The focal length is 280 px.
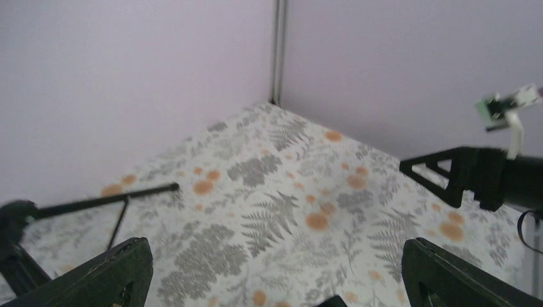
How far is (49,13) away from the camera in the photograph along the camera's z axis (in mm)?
384

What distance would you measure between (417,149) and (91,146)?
2.394 feet

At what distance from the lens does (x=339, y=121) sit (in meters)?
0.80

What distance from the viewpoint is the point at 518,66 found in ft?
1.66

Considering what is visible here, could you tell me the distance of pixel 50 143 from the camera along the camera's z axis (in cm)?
45.7

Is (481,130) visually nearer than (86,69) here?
No

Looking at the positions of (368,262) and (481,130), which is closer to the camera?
(368,262)

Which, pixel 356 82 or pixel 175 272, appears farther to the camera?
pixel 356 82

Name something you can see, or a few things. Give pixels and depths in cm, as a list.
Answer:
- tripod leg [109,200]: 36.8 cm

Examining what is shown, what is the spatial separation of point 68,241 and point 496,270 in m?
0.71

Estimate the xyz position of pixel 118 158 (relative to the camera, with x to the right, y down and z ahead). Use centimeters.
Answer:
(-31.8, 1.2, 56.8)

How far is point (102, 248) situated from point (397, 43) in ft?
2.32

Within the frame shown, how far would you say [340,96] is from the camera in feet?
2.51

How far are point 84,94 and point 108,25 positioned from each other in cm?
12.1

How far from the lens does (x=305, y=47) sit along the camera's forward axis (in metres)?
0.76

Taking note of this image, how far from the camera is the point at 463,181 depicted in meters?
0.28

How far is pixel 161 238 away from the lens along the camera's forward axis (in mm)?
472

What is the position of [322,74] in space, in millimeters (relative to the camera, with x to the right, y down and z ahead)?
(138, -217, 769)
